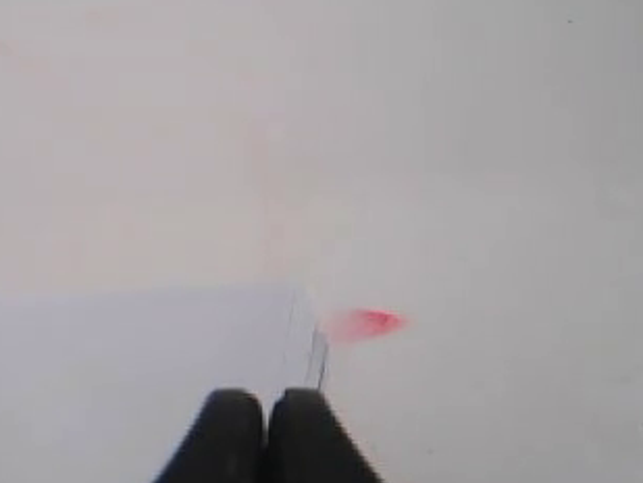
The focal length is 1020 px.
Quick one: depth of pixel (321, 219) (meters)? 0.462 meters
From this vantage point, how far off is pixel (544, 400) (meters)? 0.378 meters
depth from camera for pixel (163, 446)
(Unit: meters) 0.405 meters
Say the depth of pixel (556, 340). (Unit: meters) 0.393 meters
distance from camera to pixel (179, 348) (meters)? 0.434 meters
